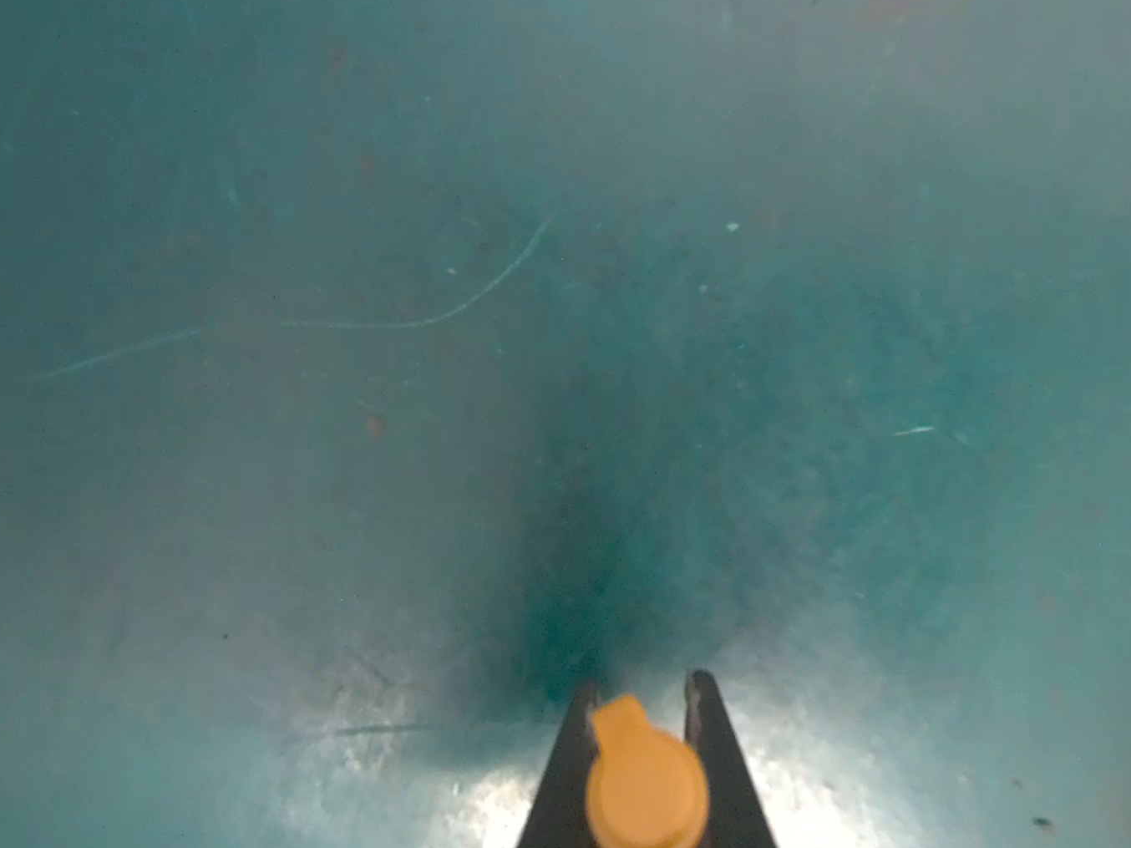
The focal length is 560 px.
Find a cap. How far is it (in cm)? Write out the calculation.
Pixel: (644, 783)
Endpoints: (587, 784), (707, 784)
Size in pixels = 707 - 587 = 120 px
Actual size ≈ 1.5 cm
Distance from the camera = focal length * actual size / size in pixels = 560 * 1.5 / 120 = 7.0 cm
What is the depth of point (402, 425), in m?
0.121
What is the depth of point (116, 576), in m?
0.115
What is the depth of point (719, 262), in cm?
12.9
